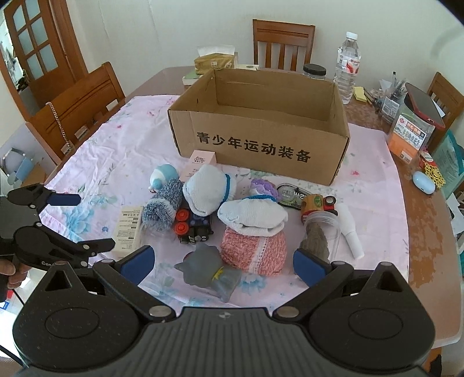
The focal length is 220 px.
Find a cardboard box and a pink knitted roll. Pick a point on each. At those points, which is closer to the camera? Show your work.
Cardboard box: at (295, 136), depth ≈ 28.9 cm
Pink knitted roll: at (261, 255), depth ≈ 24.7 cm
Comparison: 24.7 < 28.9
Closer to the camera: pink knitted roll
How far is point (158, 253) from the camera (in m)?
0.293
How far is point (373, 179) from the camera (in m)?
0.342
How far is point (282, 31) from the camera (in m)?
0.980
